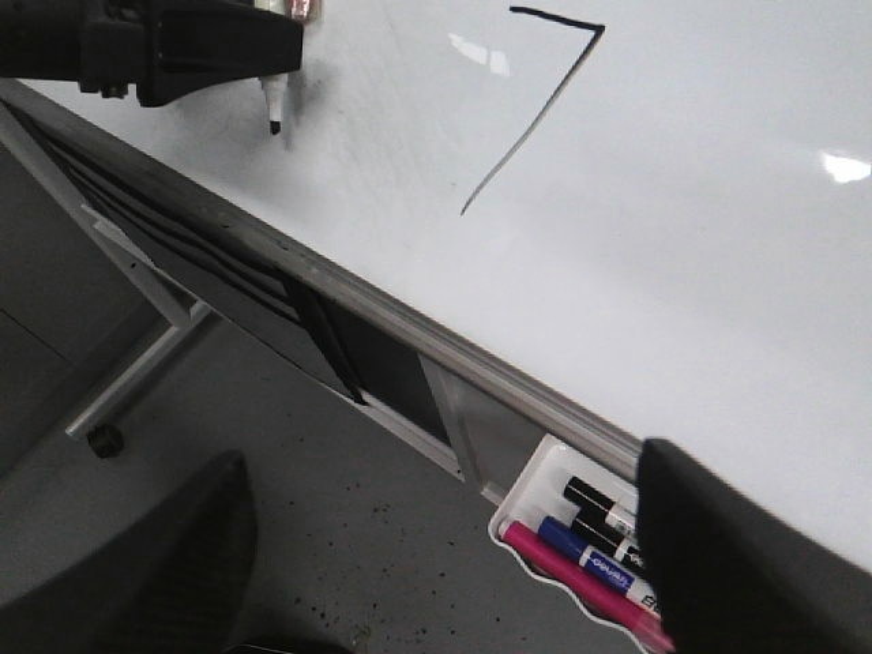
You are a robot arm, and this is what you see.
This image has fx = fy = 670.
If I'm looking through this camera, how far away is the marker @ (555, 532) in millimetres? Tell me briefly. About 426 millimeters from the camera.
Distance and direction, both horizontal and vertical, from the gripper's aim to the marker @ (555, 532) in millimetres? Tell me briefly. I'd say 75 millimeters to the right and 209 millimeters down.
